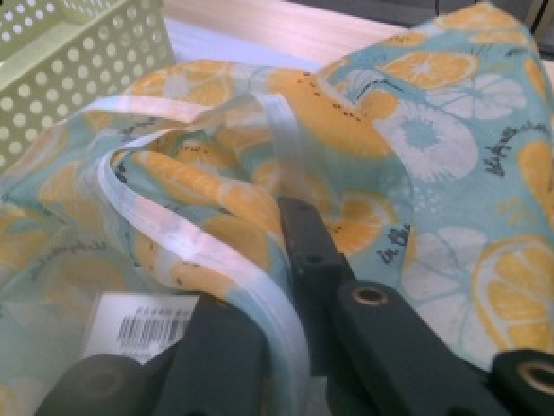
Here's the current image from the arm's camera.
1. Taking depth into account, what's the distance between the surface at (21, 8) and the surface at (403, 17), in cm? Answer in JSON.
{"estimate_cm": 137.9}
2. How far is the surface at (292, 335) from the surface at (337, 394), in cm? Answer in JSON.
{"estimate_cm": 1.2}
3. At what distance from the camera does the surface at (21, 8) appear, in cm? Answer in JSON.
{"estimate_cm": 41.8}
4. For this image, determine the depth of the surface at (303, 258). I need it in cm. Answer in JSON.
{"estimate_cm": 8.1}
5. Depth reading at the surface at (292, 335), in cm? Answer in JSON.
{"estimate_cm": 7.0}
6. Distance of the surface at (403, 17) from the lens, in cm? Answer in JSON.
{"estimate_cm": 150.0}
